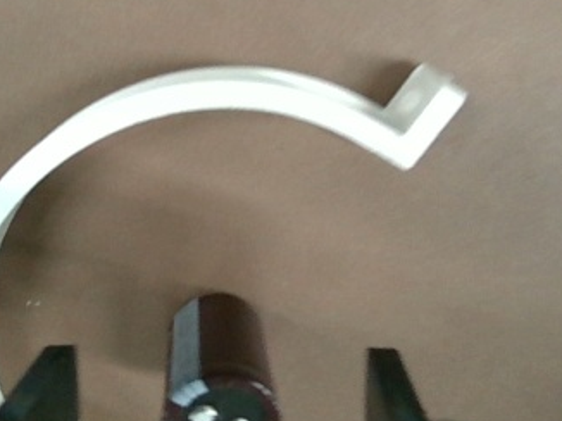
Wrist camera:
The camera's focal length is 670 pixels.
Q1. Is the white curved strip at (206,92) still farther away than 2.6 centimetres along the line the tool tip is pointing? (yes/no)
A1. No.

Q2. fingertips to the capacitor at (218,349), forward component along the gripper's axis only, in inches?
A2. 0.5

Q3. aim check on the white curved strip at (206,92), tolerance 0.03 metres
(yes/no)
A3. No.

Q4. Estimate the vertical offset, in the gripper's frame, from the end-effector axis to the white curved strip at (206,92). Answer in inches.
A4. 3.0 up

